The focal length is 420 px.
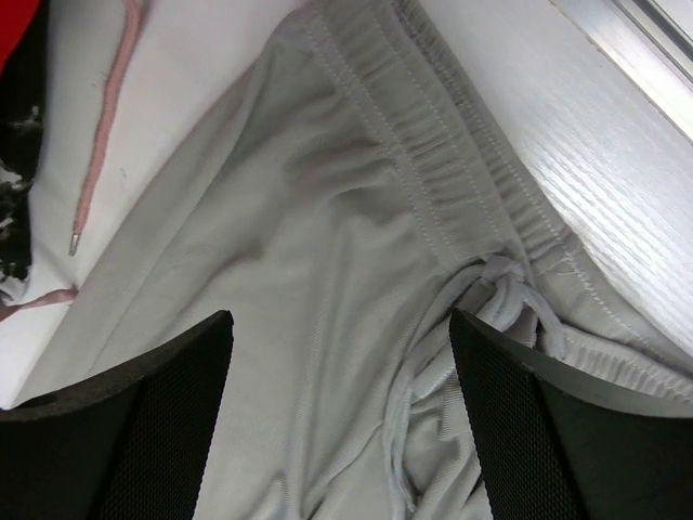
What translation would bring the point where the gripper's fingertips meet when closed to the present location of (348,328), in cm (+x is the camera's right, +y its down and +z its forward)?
(0.4, 1.3, 6.5)

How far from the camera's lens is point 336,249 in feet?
0.655

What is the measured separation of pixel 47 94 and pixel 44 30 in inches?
1.30

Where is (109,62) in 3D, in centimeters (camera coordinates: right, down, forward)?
(-11.0, -9.3, 19.7)

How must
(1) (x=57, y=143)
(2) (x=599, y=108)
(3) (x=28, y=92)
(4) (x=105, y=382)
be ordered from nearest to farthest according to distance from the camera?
(4) (x=105, y=382), (2) (x=599, y=108), (3) (x=28, y=92), (1) (x=57, y=143)

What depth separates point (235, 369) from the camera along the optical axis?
0.809 feet

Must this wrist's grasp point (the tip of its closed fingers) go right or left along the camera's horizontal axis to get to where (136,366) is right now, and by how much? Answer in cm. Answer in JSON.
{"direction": "left", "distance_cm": 4.5}

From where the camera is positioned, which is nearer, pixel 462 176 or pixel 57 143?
pixel 462 176

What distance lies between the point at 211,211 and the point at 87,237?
87mm

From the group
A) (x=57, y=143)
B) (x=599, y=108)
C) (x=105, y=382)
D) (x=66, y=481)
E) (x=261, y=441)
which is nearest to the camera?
(x=66, y=481)

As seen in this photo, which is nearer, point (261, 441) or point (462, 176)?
point (462, 176)

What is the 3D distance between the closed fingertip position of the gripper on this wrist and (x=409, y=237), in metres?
0.057

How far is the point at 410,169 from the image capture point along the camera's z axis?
0.174m

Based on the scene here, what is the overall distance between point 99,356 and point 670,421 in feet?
0.999

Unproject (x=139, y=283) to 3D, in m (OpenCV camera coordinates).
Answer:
(-0.119, 0.013, 0.244)

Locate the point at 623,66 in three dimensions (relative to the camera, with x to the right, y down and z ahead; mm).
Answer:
(100, -70, 150)

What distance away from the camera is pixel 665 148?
15.5 centimetres

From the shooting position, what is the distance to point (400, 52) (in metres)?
0.164

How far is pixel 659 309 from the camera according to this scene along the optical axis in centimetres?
17.5

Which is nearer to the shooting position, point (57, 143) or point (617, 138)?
point (617, 138)

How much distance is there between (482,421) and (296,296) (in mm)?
121

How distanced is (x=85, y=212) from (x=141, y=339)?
82mm

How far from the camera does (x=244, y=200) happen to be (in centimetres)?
20.6

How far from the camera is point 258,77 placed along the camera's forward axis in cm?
18.3

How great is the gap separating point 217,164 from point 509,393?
165 millimetres

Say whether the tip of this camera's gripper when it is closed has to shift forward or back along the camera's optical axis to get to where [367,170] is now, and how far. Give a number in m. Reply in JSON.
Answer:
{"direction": "forward", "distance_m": 0.031}

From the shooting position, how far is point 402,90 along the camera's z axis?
0.544 feet
